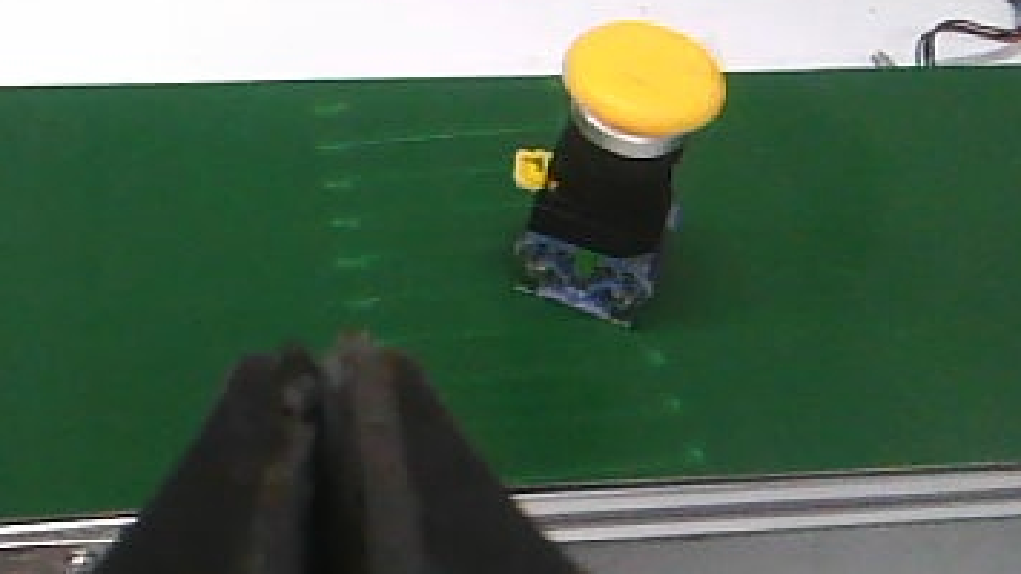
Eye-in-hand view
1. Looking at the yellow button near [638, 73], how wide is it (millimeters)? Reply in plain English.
Side to side, the width of the yellow button near [638, 73] is about 39 millimeters.
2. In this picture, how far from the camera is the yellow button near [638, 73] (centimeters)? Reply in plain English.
The estimated depth of the yellow button near [638, 73] from the camera is 34.0 centimeters.
